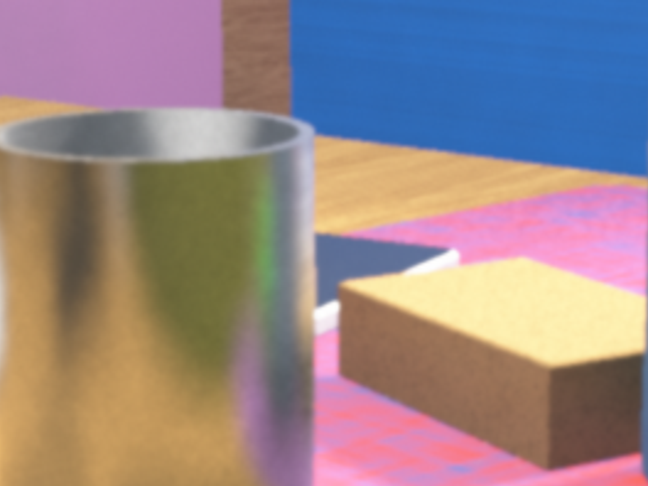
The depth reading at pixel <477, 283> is 600 mm.
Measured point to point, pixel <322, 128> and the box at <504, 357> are 800 mm apart.
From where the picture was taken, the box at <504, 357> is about 535 mm away.
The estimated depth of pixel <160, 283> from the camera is 438 mm.
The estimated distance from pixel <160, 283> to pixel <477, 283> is 179 mm.
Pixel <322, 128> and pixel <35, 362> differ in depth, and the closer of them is pixel <35, 362>.
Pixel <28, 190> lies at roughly 442 mm from the camera.
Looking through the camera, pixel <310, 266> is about 465 mm away.
